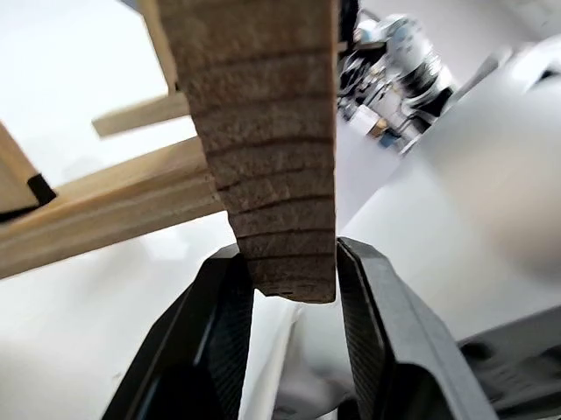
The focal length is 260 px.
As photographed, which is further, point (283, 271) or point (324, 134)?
point (283, 271)

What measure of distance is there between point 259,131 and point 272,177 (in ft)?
0.04

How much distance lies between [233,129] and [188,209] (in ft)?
0.16

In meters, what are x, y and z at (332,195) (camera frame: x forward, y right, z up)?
(0.068, 0.011, 0.008)

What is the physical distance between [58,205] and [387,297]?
4.75 inches

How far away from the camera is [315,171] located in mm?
65

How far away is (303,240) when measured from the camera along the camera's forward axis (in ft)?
0.25

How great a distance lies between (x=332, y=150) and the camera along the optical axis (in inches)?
2.45

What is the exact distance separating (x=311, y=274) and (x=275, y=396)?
21.5cm

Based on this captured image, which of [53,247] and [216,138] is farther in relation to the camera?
[53,247]

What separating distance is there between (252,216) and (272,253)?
1.3 cm

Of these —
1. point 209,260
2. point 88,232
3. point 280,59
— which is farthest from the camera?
point 88,232

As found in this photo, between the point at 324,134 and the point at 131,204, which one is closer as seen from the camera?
the point at 324,134

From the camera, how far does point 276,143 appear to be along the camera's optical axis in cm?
6.3

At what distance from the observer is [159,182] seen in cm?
9.5

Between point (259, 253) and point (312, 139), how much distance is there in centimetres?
3.7

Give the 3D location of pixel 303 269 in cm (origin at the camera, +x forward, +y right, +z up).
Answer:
(8.3, 0.5, -1.3)

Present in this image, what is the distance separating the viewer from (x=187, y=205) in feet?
0.32

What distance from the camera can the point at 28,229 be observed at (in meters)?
0.10

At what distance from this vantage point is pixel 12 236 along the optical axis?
0.10m

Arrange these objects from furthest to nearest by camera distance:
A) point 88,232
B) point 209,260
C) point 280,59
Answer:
point 88,232, point 209,260, point 280,59

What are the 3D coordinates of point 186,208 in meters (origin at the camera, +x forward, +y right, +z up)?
(0.099, -0.038, 0.007)

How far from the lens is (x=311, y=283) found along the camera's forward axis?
88 millimetres
